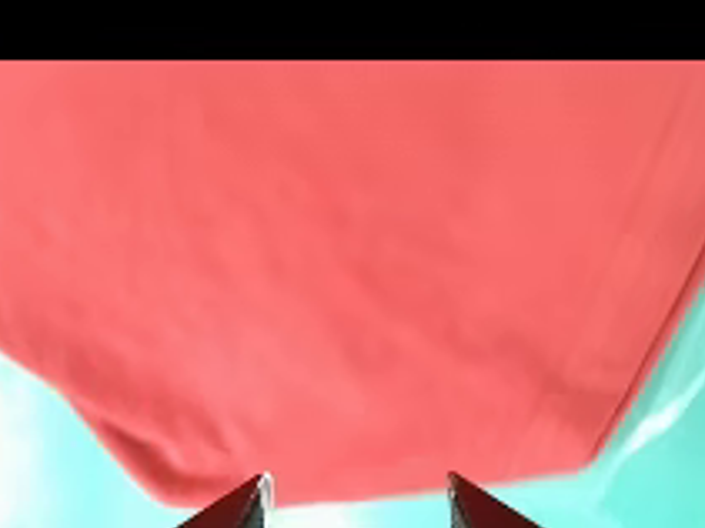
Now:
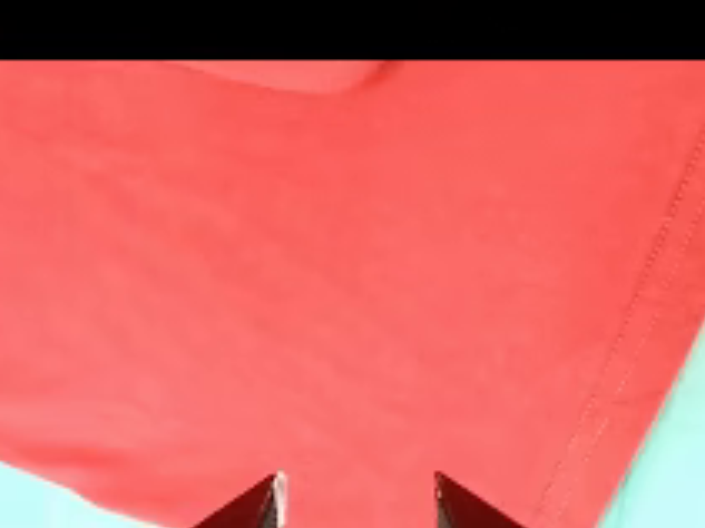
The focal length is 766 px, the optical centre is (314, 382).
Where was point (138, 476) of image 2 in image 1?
[245, 429]
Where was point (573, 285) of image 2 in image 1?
out of view
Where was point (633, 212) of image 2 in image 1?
out of view
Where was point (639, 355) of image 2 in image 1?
out of view
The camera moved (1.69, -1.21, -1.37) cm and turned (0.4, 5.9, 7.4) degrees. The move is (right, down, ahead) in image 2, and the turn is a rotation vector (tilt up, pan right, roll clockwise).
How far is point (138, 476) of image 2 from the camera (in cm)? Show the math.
Match in image 1: (245, 429)
Lens distortion: small
With the camera's turn undone = (245, 429) rotated by (-0.4, -5.9, -7.4) degrees = (172, 449)
Disparity in x = 172 − 138 = 34 px
Pixels from centre = 172 − 314 = -142 px
Depth = (focal length × move right − pixels from centre × move ahead) / disparity = (766 × 1.69 − (-142) × (-1.37)) / 34 = (1294.54 − 194.54) / 34 = 1100 / 34 = 32.4 cm
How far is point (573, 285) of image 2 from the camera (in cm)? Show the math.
Match in image 1: out of view, so can't triangulate
Estimated depth ≈ 23.0 cm
